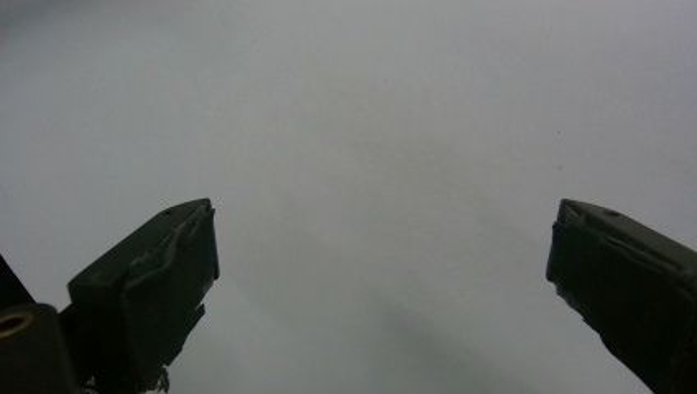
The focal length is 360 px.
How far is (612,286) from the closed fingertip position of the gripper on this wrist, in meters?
0.06

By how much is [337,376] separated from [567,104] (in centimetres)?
20.0

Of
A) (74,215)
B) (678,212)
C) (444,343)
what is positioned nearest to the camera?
(444,343)

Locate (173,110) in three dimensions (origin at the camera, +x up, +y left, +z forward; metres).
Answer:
(0.056, 0.115, 0.234)

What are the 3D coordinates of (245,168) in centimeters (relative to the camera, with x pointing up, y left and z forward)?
(1.6, 5.8, 20.3)

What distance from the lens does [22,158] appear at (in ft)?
0.72

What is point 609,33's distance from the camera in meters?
0.25

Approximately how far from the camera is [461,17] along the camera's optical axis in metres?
0.27

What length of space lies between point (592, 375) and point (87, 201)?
0.26m

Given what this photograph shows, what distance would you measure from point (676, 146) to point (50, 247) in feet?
1.10

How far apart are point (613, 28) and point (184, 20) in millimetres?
326

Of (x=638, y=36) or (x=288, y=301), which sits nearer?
(x=288, y=301)

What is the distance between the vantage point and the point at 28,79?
0.858 ft

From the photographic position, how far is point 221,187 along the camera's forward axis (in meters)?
0.20

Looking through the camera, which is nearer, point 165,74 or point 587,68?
point 587,68

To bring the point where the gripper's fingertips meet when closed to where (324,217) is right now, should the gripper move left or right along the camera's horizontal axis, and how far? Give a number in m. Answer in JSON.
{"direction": "left", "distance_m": 0.021}

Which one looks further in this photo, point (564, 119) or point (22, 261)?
point (564, 119)

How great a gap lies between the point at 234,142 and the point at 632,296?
199 mm

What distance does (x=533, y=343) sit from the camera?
14.4cm

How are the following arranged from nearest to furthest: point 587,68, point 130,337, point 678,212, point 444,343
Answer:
point 130,337, point 444,343, point 678,212, point 587,68

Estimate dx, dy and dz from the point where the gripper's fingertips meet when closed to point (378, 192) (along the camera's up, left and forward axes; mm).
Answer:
(8, -7, 76)

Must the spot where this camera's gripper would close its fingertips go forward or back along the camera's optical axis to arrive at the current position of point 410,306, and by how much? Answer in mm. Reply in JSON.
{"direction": "forward", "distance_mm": 44}

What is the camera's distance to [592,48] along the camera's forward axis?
0.24 m

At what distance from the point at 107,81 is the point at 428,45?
0.23 meters

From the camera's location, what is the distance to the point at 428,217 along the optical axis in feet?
0.59

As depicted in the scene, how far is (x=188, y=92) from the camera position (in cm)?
24.2

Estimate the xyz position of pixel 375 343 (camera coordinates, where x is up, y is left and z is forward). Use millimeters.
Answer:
(-61, -12, 148)
